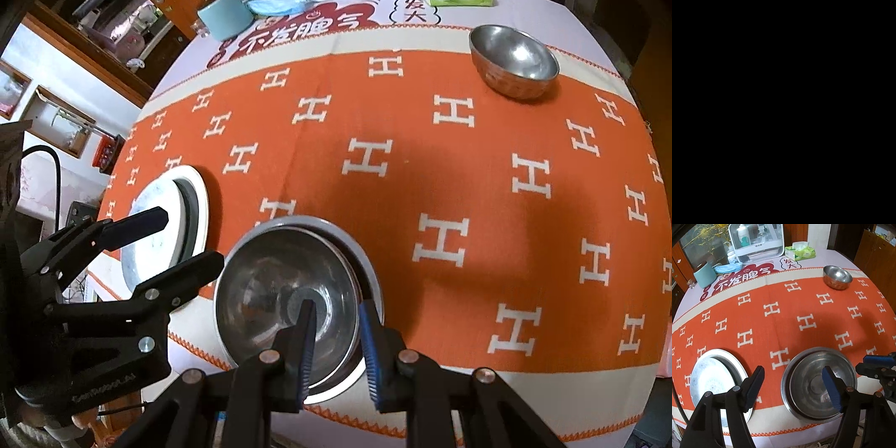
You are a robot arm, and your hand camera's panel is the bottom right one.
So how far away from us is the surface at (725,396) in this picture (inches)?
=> approximately 2.5 in
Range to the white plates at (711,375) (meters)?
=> approximately 0.221 m
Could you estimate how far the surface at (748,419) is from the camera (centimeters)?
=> approximately 17.5 cm
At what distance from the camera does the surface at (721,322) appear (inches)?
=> approximately 12.0 in
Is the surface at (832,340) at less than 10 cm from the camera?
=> no
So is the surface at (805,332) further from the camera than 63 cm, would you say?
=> no
